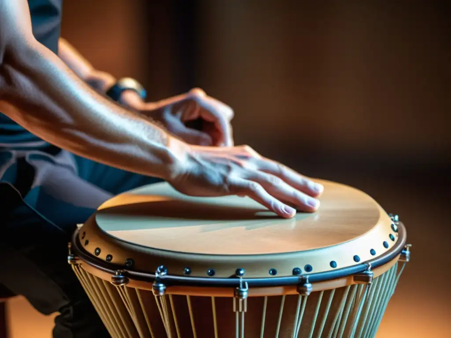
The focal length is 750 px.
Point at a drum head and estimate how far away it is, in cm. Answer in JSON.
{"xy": [237, 232], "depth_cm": 93.0}
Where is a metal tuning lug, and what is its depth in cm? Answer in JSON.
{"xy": [241, 297], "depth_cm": 84.8}
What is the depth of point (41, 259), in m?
1.066
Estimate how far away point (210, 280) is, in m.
0.849
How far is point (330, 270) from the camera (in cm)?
86.6
